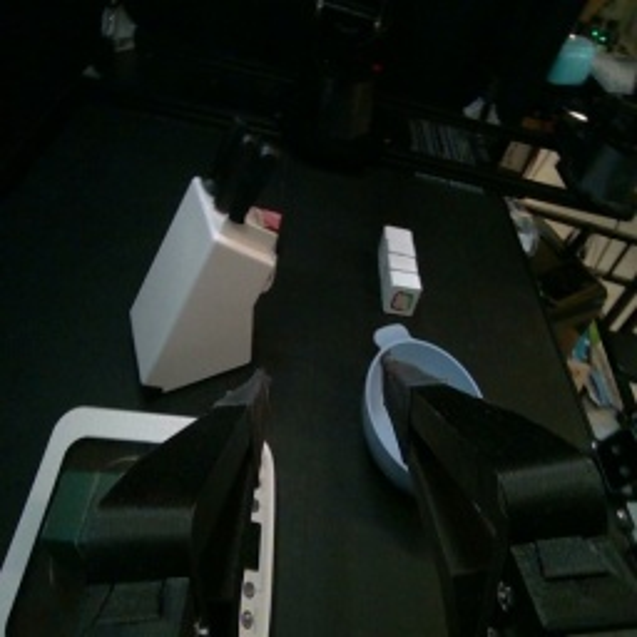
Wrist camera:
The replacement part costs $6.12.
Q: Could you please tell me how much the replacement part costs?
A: $6.12
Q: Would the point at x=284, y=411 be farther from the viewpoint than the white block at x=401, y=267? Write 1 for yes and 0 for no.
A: 0
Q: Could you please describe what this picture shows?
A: A robot gripper's two black fingers reach over a dark table holding a white knife block, a light blue bowl, a short row of small white cubes and a white-rimmed tray or container.
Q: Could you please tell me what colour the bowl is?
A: Light blue
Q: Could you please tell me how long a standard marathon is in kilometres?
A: About 42.2 kilometres
